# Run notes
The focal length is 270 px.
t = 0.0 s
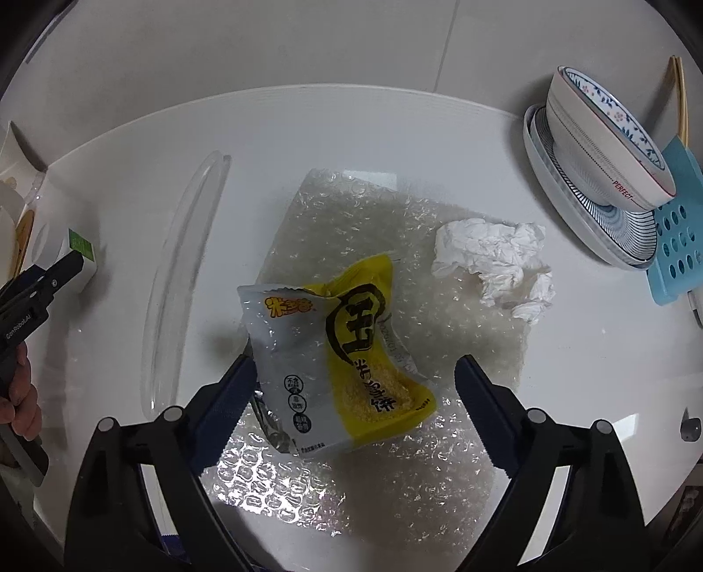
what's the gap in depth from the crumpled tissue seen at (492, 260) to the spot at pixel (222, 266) 0.024 metres
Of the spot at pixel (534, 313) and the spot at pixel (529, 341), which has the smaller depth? The spot at pixel (534, 313)
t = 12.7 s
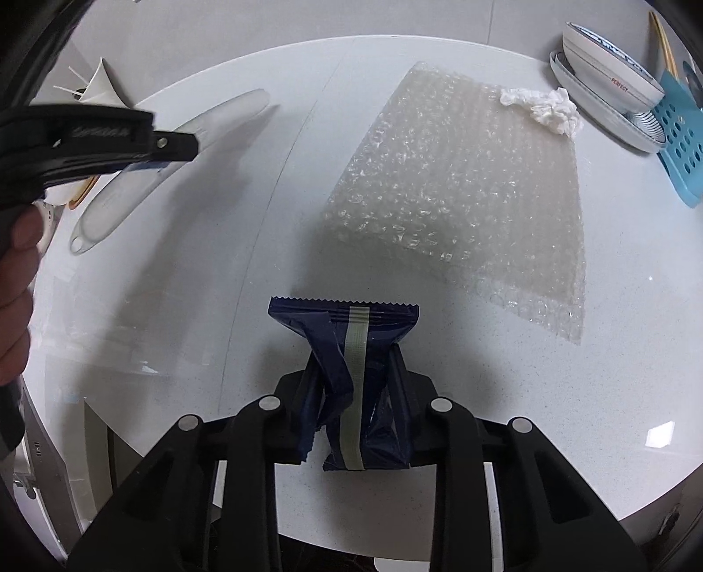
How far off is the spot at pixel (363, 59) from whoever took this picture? 0.238 metres
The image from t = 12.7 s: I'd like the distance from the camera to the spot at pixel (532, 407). 0.118 metres
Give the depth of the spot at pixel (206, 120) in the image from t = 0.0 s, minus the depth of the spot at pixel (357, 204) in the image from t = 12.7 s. 0.039 metres
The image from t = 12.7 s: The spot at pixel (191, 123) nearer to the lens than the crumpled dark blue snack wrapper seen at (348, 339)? Nope
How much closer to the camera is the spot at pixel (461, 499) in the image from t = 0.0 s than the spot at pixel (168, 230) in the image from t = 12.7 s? 0.071 metres
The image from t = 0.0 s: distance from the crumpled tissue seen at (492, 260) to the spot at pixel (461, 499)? 0.147 metres
